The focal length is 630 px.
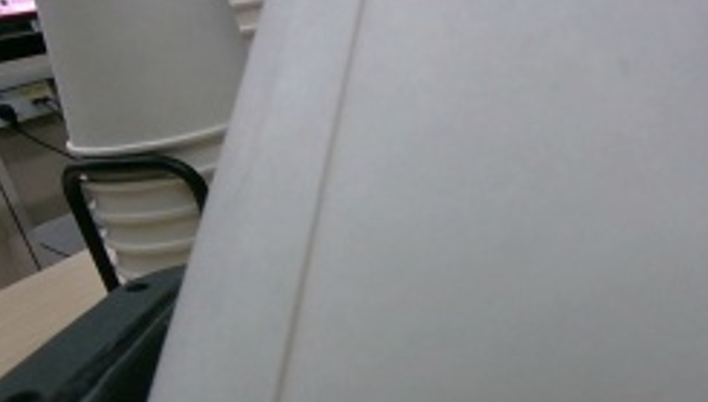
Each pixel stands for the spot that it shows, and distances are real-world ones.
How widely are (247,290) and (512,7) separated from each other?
0.04 m

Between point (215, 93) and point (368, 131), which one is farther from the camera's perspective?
point (215, 93)

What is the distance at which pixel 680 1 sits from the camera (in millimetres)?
59

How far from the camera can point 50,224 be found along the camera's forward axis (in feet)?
5.83

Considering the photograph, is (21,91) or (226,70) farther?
(21,91)

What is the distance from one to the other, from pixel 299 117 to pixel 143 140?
0.21m

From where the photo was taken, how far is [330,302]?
2.29 inches

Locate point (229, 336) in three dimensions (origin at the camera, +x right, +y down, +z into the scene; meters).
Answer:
(-0.012, 0.013, 0.063)

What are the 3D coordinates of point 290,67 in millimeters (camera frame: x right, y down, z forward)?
(-6, -14, 70)

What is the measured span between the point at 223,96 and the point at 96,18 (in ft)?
0.17

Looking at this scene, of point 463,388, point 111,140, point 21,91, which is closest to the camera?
point 463,388

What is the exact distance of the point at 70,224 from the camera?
71.26 inches

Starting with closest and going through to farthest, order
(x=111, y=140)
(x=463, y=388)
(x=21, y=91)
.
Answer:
(x=463, y=388) < (x=111, y=140) < (x=21, y=91)

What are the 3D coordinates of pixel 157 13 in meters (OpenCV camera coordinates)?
(-0.073, -0.071, 0.259)

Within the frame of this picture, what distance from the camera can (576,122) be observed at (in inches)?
2.19

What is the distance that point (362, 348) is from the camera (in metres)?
0.06

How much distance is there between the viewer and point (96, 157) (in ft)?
0.89

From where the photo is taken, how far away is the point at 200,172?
265 mm

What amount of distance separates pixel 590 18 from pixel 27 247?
185.0 cm

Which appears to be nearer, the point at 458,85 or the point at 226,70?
the point at 458,85

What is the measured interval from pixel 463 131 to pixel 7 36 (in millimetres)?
1903

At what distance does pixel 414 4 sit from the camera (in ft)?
0.21
